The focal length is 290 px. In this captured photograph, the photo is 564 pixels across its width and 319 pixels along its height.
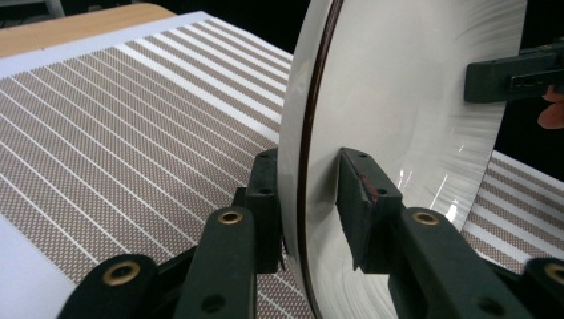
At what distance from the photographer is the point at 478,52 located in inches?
6.48

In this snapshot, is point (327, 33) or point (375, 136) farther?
point (375, 136)

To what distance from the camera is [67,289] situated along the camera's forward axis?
0.136 metres

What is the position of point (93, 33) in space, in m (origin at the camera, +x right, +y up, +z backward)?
(-0.206, 0.138, -0.313)

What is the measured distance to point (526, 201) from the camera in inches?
9.54

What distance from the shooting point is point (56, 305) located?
0.131 meters

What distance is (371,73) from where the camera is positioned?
11.7cm

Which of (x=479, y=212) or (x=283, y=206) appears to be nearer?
(x=283, y=206)

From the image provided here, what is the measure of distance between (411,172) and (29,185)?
0.764 feet

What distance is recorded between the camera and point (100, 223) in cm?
16.0

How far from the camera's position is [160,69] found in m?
0.271

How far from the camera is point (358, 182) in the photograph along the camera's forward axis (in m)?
0.081

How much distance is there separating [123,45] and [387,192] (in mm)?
309

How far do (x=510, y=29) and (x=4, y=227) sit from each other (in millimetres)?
292

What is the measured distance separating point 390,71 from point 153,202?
150mm

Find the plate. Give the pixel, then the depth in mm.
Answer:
(399,100), 150 mm

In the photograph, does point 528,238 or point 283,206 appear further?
point 528,238

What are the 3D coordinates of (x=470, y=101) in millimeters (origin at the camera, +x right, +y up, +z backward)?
(115, 36, -175)
